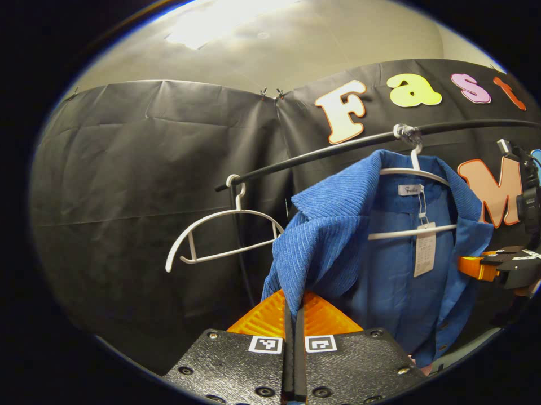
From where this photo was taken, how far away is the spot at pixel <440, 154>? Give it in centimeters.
35.6 centimeters.

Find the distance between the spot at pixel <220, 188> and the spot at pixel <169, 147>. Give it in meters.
0.273 meters.

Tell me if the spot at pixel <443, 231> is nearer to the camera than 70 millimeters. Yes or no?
No.

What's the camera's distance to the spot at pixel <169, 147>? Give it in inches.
19.3 inches.

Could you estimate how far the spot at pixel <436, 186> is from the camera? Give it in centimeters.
18.0 centimeters.

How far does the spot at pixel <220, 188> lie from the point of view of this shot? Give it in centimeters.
41.8 centimeters.

